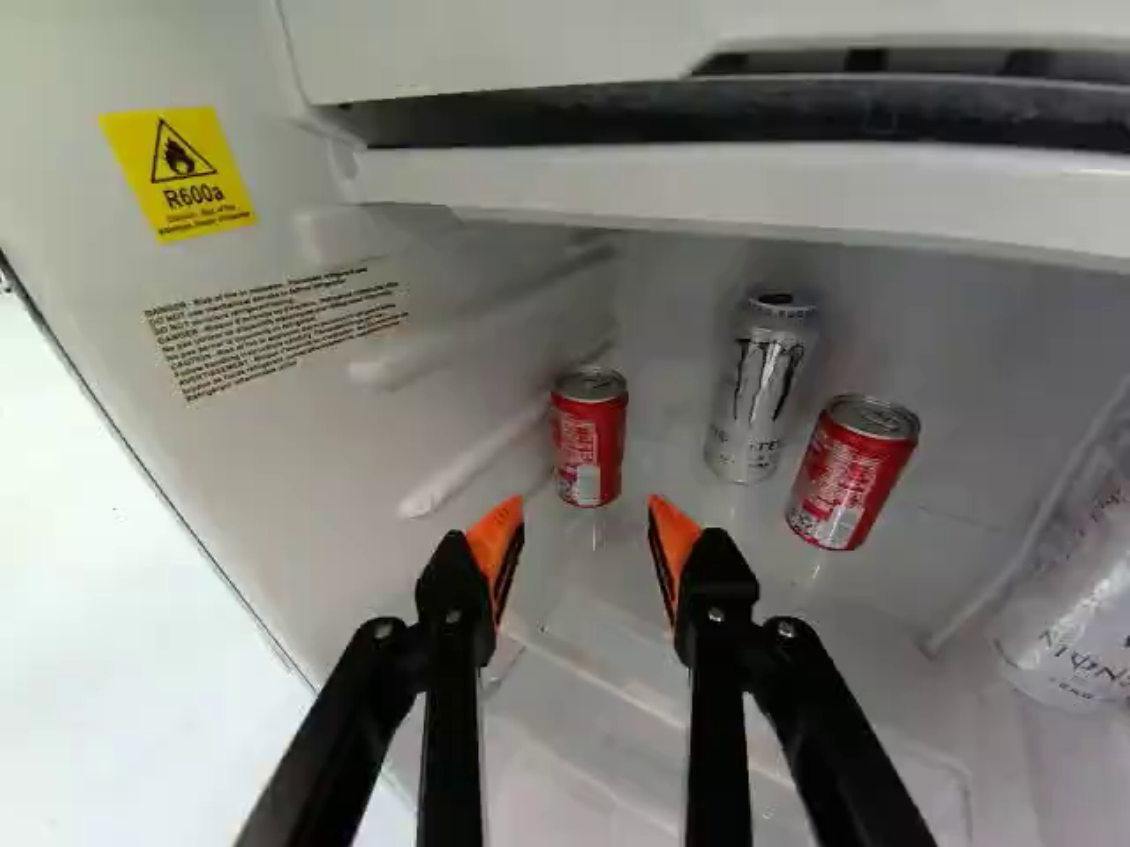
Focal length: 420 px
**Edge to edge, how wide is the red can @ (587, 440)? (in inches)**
Best guess: 2.1 in.

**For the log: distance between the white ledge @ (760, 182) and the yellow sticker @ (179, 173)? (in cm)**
16.0 cm

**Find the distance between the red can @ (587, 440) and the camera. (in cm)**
Its depth is about 30.4 cm.

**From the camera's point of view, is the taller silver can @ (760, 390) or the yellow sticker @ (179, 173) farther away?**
The taller silver can is more distant.

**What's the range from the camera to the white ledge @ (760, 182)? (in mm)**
Close to 99 mm.

